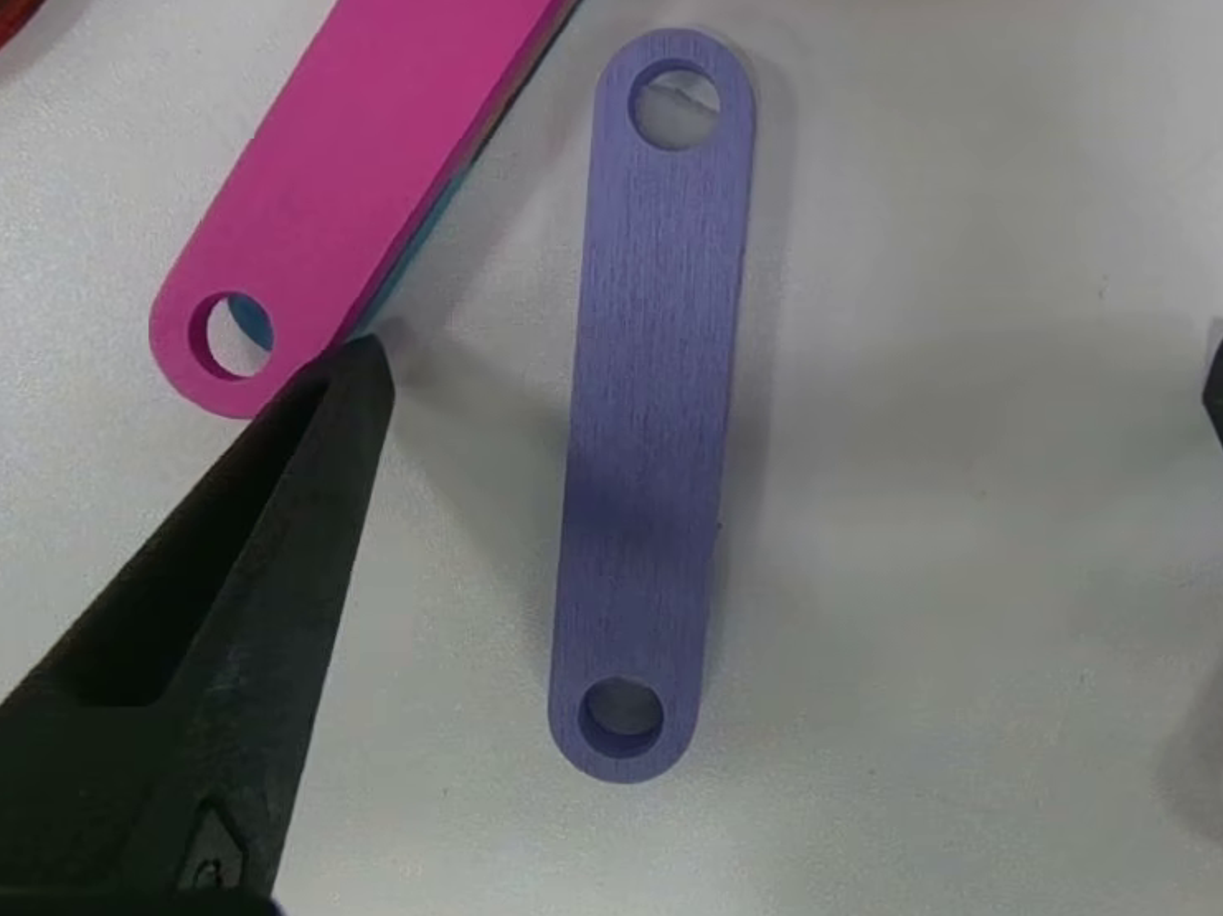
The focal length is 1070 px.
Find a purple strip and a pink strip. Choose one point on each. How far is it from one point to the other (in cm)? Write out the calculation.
Purple strip: pixel (652, 401), depth ≈ 12.2 cm
Pink strip: pixel (398, 103), depth ≈ 11.8 cm
Gap across the image ≈ 4.4 cm
Depth gap = 12.2 - 11.8 = 0.4 cm
Distance = sqrt(gap across the image^2 + depth gap^2) = sqrt(4.4^2 + 0.4^2) = 4.4 cm
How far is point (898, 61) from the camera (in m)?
0.125
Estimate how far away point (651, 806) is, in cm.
13.5
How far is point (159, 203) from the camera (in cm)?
12.8
